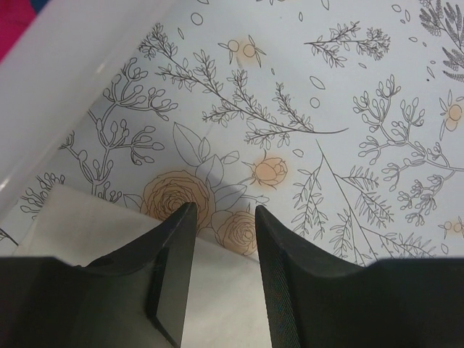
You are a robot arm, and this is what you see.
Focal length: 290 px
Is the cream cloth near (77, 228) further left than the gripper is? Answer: Yes
